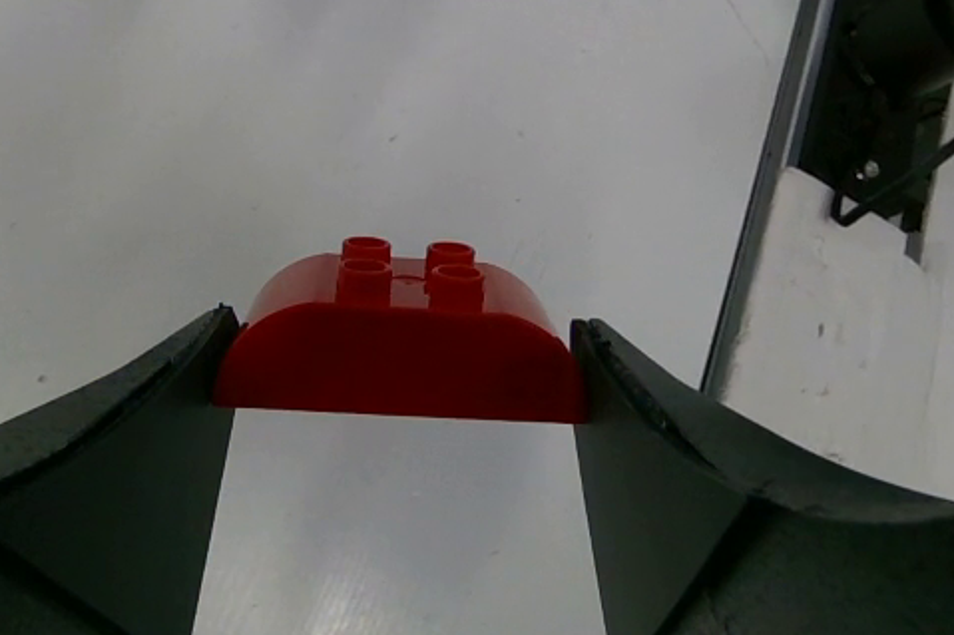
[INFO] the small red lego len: 50 mm
